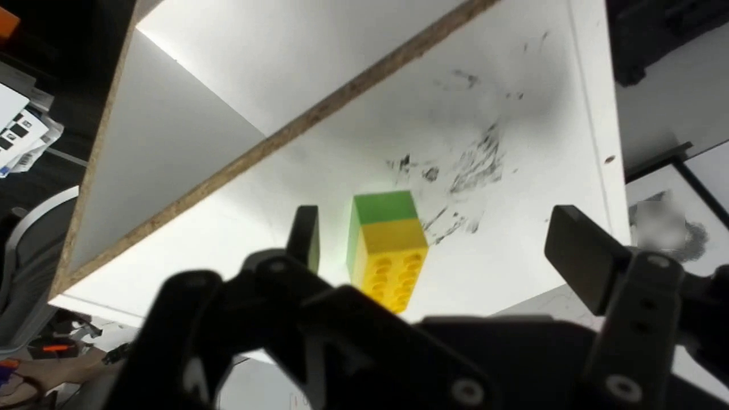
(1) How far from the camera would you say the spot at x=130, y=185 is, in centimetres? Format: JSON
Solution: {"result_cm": 30.1}
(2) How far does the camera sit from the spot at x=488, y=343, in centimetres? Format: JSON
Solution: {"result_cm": 8.7}
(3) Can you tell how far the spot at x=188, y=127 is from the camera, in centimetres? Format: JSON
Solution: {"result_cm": 39.8}
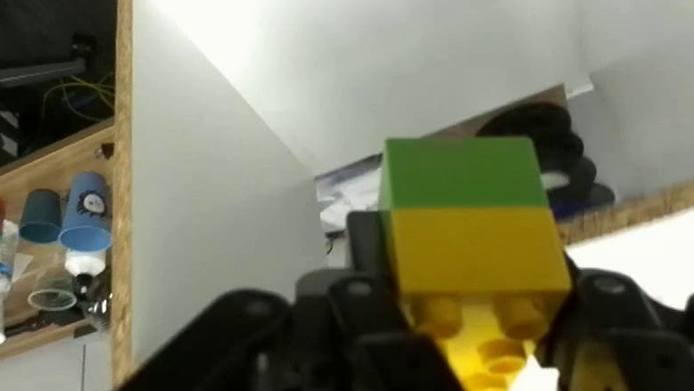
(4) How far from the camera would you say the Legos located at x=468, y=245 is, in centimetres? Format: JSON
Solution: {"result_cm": 13.7}
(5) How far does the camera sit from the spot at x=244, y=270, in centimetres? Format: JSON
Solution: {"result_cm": 42.2}
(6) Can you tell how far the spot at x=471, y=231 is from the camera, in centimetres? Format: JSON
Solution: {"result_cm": 14.0}
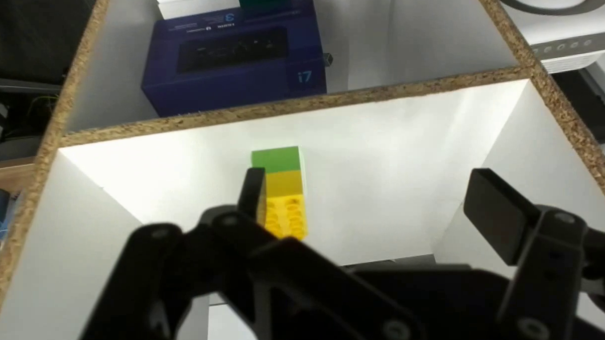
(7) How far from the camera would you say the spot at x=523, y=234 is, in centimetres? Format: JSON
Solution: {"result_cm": 12.2}
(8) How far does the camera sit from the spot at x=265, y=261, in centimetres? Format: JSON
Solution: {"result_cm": 8.9}
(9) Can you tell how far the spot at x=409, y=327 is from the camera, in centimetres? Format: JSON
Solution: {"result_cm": 6.9}
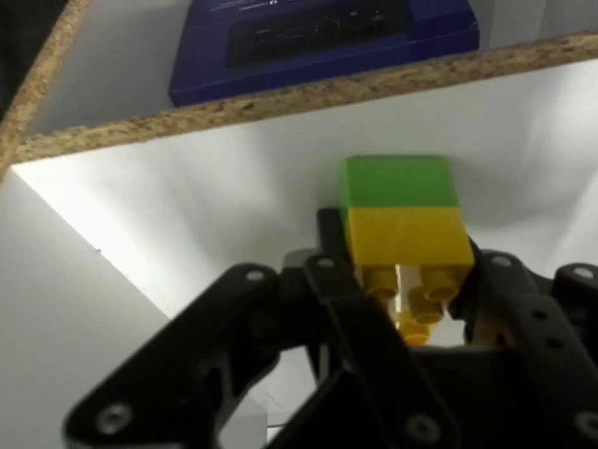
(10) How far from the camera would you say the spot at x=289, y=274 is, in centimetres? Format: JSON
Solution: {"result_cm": 12.7}
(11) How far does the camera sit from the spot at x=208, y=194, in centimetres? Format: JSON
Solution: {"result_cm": 16.8}
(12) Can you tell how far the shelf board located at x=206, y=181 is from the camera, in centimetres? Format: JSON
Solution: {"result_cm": 16.3}
